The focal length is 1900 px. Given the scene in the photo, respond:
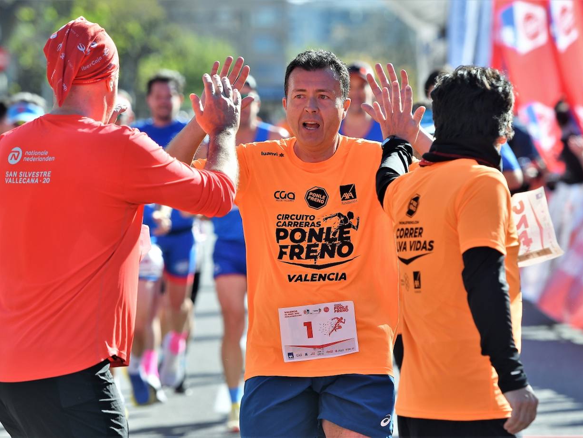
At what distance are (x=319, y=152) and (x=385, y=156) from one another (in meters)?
0.58

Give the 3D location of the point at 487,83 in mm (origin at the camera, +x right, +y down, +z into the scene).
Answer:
(633, -436, 6139)

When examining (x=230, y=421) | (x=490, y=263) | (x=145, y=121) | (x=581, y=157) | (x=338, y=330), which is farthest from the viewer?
(x=581, y=157)

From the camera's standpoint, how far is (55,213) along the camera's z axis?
615cm

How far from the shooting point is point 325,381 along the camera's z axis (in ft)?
24.4

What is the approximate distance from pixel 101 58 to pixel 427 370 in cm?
153

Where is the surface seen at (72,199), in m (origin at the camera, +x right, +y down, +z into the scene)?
(-0.71, -0.06, 6.14)

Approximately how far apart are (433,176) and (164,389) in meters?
10.2

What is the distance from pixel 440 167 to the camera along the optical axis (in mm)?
6171

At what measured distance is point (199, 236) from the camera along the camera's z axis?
52.9 feet

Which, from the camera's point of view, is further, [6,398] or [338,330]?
[338,330]

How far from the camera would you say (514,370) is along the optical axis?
555cm

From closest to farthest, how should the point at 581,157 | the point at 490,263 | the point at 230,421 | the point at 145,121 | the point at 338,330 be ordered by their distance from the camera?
the point at 490,263 → the point at 338,330 → the point at 230,421 → the point at 145,121 → the point at 581,157

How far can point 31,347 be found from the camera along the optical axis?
610 cm

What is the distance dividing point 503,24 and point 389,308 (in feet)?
47.7

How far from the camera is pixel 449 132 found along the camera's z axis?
20.3 ft

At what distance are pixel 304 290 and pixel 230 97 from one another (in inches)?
34.5

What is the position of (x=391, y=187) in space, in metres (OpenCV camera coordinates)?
(0.35, -0.11, 6.71)

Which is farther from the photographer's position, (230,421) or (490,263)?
(230,421)

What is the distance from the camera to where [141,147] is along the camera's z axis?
620 centimetres

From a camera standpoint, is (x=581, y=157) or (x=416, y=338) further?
(x=581, y=157)

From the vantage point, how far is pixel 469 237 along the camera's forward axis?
574 centimetres

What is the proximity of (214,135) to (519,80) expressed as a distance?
49.6ft
